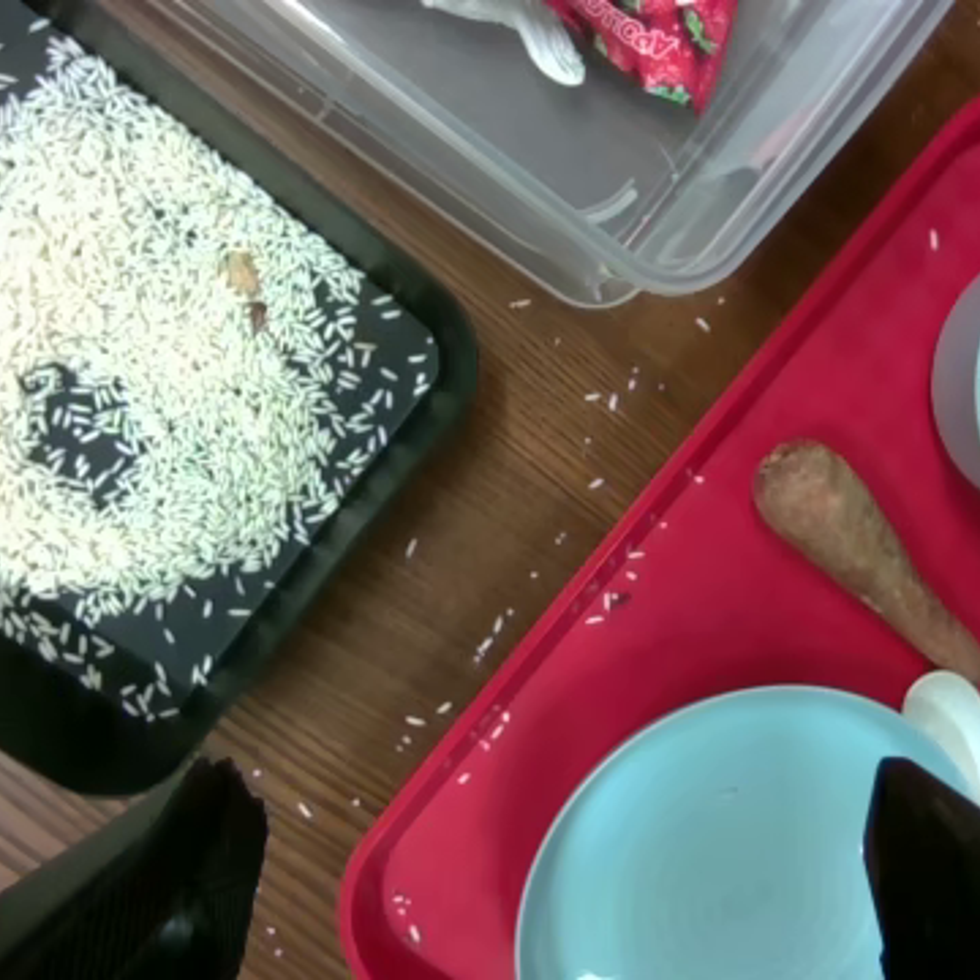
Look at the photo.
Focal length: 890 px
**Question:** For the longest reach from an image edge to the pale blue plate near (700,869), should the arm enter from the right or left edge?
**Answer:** left

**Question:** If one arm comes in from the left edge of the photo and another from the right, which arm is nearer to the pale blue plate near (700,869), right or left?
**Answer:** right

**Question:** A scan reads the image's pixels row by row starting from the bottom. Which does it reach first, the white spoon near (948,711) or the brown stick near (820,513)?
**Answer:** the white spoon

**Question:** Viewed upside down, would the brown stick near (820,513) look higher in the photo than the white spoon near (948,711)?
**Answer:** no

